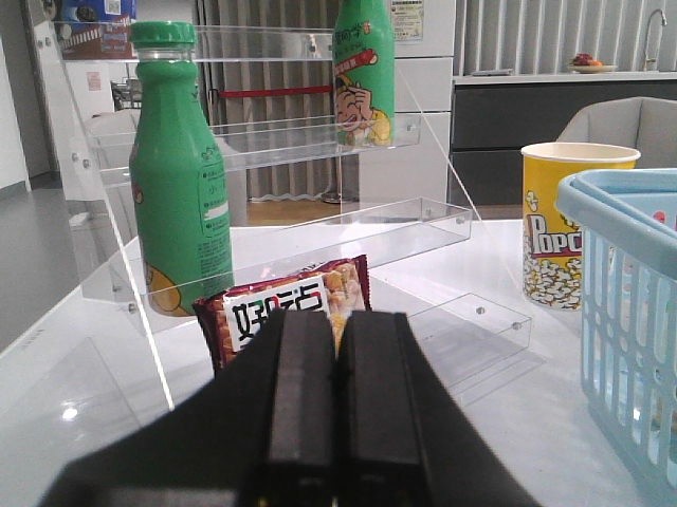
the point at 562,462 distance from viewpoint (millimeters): 374
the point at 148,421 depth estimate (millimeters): 428
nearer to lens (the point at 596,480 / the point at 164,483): point at 164,483
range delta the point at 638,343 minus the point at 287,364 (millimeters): 241
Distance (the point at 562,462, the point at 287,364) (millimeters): 360
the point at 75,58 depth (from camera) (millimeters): 458
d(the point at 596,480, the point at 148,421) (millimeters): 339
